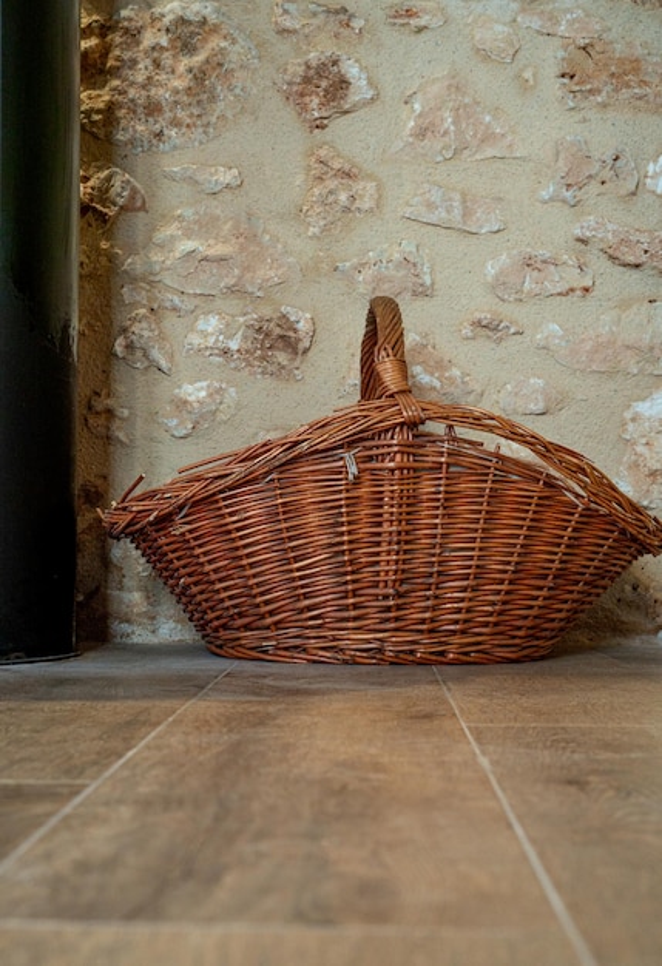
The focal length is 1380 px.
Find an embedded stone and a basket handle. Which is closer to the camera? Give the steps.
Embedded stone: pixel (213, 255), depth: about 167.1 cm
Basket handle: pixel (388, 360), depth: about 140.7 cm
Compare the depths: 140.7 < 167.1
Closer to the camera: basket handle
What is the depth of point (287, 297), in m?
1.671
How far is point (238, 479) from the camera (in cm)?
137.3
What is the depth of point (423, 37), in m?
1.711
